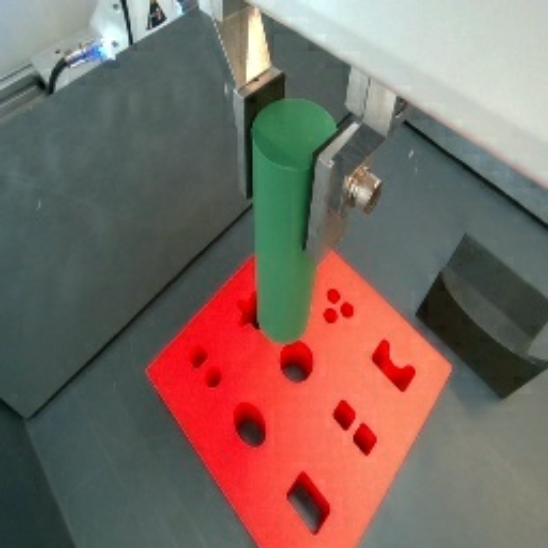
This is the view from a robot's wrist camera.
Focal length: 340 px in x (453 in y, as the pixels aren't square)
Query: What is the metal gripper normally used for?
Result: It is used to grasp, hold and move objects.
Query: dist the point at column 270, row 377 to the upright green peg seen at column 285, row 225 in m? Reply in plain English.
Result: Close to 0.231 m.
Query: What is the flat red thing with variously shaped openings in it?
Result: It is a board with holes for fitting differently shaped pegs.
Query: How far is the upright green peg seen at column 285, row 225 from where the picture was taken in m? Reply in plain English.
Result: Roughly 0.135 m.
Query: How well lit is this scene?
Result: Fairly bright and clear
